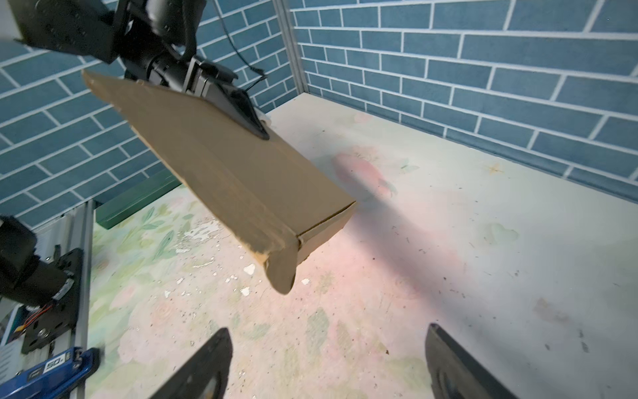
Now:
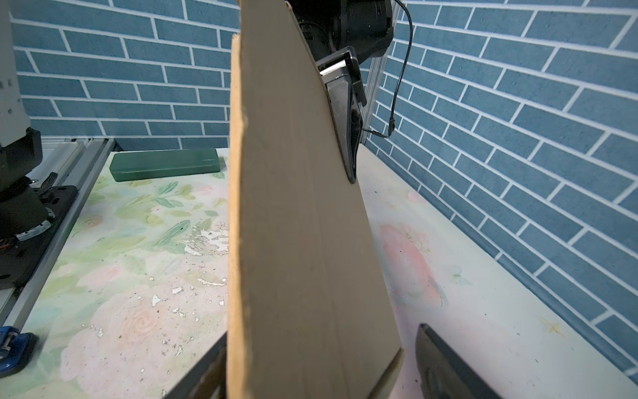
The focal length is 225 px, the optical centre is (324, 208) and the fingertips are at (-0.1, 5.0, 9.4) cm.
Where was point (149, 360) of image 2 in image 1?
[175, 330]
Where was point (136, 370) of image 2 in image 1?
[169, 338]
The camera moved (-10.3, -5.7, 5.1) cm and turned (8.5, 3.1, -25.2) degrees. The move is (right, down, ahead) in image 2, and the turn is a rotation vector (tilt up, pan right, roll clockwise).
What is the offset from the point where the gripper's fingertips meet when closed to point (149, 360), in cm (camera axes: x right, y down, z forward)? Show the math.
In image 1: (175, 330)
Lens distortion: small
Corrected for the turn = (175, 330) rotated by (-8.5, -3.1, 25.2) degrees = (94, 292)
Shift in y = 292 - 360 = -68 px
Pixels from centre = 292 - 208 = 84 px
Depth = (focal length * move down - pixels from centre * move ahead) / shift = (225 * (-5.7) - 84 * 5.1) / (-68) = (-1282.5 - 428.4) / (-68) = -1710.9 / (-68) = 25.2 cm
Right of the camera ~ -19.8 cm
Down from the camera ~ 16.0 cm
Offset = (right, down, depth) - fingertips = (-19.8, 16.0, 25.2) - (-0.1, 5.0, 9.4) = (-19.7, 11.0, 15.8) cm
Between the fingers? no
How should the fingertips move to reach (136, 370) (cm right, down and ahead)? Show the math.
In image 1: (169, 338)
Lens distortion: small
Corrected for the turn = (169, 338) rotated by (-8.5, -3.1, 25.2) degrees = (83, 298)
Shift in y = 298 - 370 = -72 px
Pixels from centre = 298 - 208 = 90 px
Depth = (focal length * move down - pixels from centre * move ahead) / shift = (225 * (-5.7) - 90 * 5.1) / (-72) = (-1282.5 - 459) / (-72) = -1741.5 / (-72) = 24.2 cm
Right of the camera ~ -20.3 cm
Down from the camera ~ 16.3 cm
Offset = (right, down, depth) - fingertips = (-20.3, 16.3, 24.2) - (-0.1, 5.0, 9.4) = (-20.2, 11.3, 14.8) cm
Between the fingers? no
